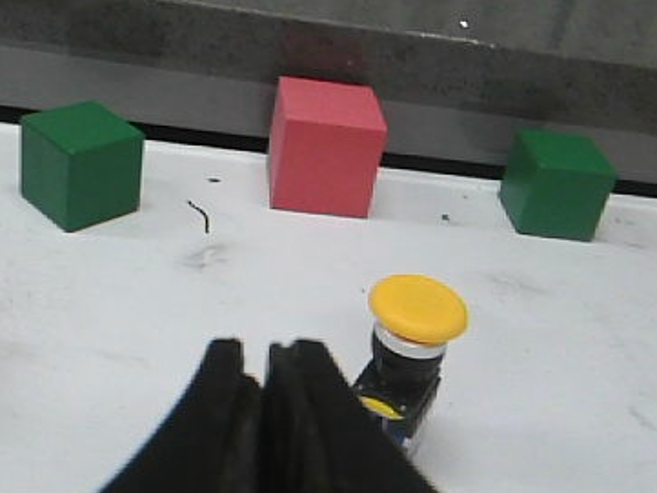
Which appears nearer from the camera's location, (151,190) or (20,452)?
(20,452)

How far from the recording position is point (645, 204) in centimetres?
63.0

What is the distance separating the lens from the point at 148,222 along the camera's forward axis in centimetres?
49.4

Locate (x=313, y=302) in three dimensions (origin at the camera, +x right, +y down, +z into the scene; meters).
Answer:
(-0.008, 0.029, 0.461)

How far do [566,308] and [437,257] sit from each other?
75 millimetres

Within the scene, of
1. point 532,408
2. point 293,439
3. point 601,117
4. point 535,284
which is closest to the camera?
point 293,439

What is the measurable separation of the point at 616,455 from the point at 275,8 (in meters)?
0.319

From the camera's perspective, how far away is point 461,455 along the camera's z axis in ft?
1.279

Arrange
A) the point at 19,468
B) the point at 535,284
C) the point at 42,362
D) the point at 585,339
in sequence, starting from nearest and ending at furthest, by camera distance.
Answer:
the point at 19,468 → the point at 42,362 → the point at 585,339 → the point at 535,284

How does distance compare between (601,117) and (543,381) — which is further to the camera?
(601,117)

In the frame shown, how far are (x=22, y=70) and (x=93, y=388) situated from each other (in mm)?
259

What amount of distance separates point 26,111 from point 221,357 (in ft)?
1.648

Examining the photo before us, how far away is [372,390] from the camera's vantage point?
0.352m

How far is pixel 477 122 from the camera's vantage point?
59.5 centimetres

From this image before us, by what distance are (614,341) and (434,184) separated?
0.165 meters

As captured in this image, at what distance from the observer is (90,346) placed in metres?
0.400

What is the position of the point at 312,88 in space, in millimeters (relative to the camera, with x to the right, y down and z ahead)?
(-10, -96, 539)

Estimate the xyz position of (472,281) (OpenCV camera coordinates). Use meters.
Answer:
(0.080, 0.019, 0.508)

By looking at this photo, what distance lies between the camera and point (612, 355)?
0.473 metres

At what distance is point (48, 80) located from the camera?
55.5 centimetres

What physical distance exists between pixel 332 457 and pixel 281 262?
1.319 feet

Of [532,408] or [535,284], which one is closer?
[532,408]

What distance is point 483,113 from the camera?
591mm
